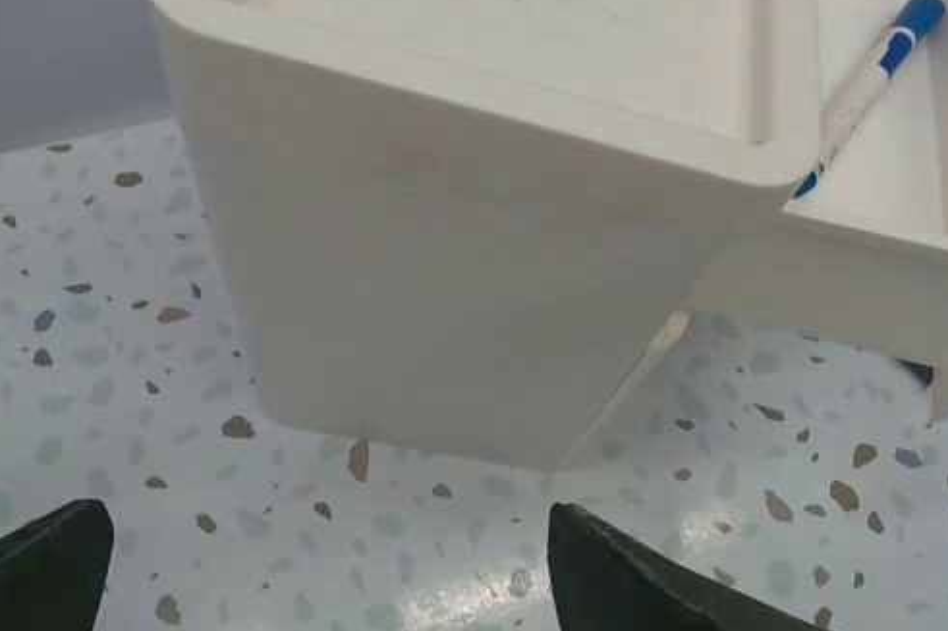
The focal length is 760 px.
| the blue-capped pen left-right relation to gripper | Right |
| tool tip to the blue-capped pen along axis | 28.8 cm |
